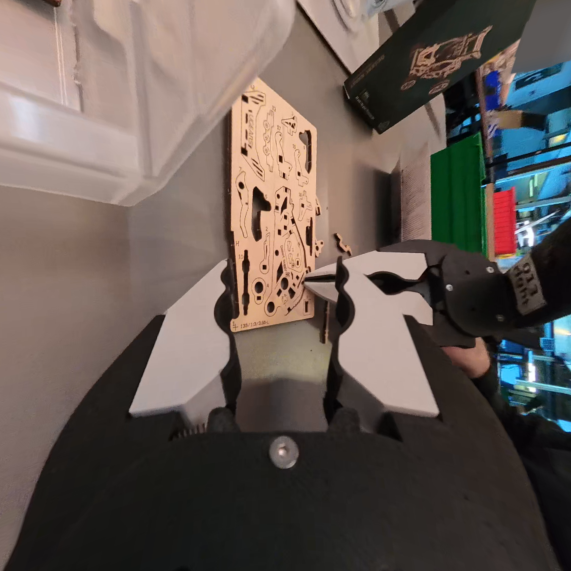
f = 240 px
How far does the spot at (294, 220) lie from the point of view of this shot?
19.4 cm
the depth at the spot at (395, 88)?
27.0 cm
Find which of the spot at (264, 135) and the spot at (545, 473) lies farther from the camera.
the spot at (545, 473)
